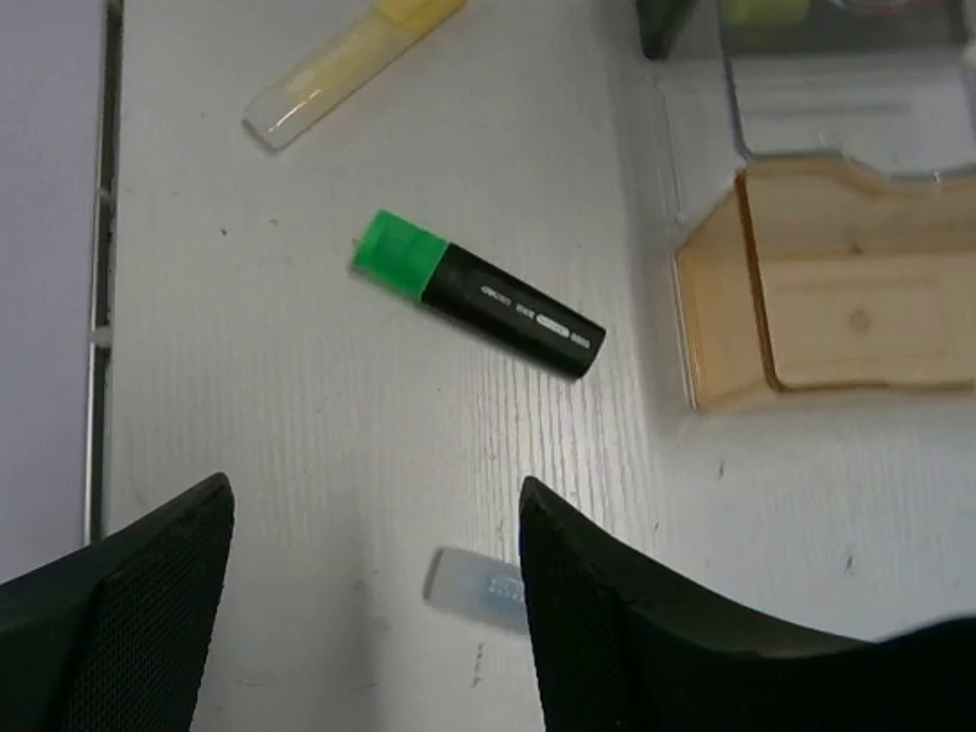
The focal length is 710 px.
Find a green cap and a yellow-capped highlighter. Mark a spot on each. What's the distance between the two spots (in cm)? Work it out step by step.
Green cap: at (399, 253), depth: about 28.1 cm
Yellow-capped highlighter: at (348, 74), depth: about 30.1 cm
Offset in the image plane: about 8.5 cm
Depth offset = 30.1 - 28.1 = 2.0 cm
Distance = sqrt(offset in the image plane^2 + depth offset^2) = sqrt(8.5^2 + 2.0^2) = 8.7 cm
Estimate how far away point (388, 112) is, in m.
0.309
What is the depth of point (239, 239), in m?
0.297
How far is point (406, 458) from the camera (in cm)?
28.2
